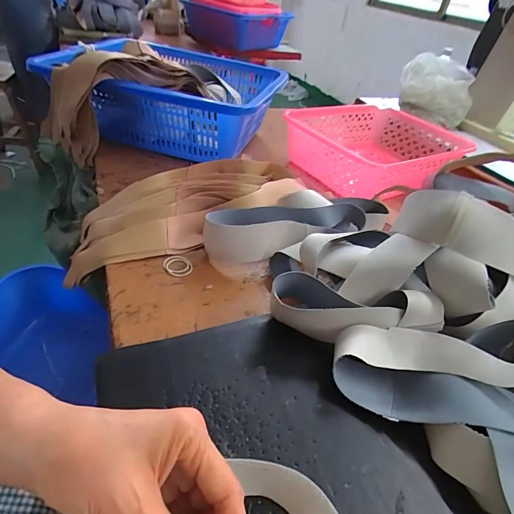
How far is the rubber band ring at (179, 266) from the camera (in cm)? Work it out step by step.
Edge pixels: (162, 266), (192, 266)
Real size ≈ 4.8 cm
Size in the image = 192 - 162 = 30 px
Focal length ≈ 340 px
Depth = focal length · real size / size in the image = 340 · 4.8 / 30 = 54.4 cm
